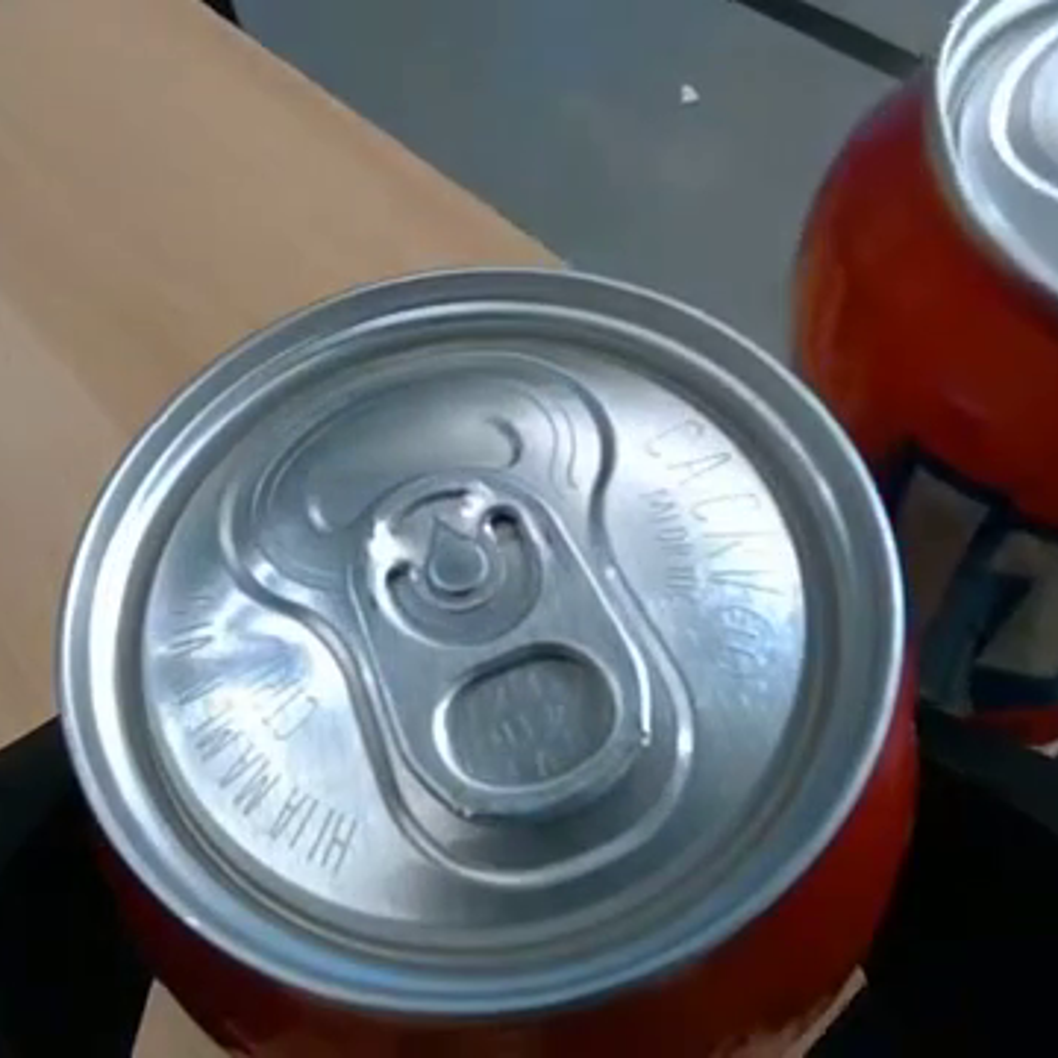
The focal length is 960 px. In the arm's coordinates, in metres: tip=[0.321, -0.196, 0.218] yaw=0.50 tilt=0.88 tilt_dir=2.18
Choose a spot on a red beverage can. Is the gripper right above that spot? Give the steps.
Red beverage can: at (489, 648)
Where the gripper would land: (514, 690)
Offset right in the image ≈ 0.000 m
Offset up in the image ≈ -0.011 m, after correcting for the viewing angle (in raw pixels, the point is above the landing spot)
Image right, in the arm's axes = (cos(yaw), sin(yaw)) = (cos(0.50), sin(0.50)) = (0.878, 0.479)
Image up, in the arm's axes = (-sin(yaw), cos(yaw)) = (-0.479, 0.878)
Move = offset right × image right + offset up × image up = 0.000 × (0.878, 0.479) + (-0.011) × (-0.479, 0.878) = (0.005, -0.010) m
Target = tip + move = (0.321, -0.196) + (0.005, -0.010) = (0.326, -0.206) m
Length of the move = √(0.005² + (-0.010)²) = 0.011 m
Lined up (within 0.02 m)? 0.011 < 0.02, so yes
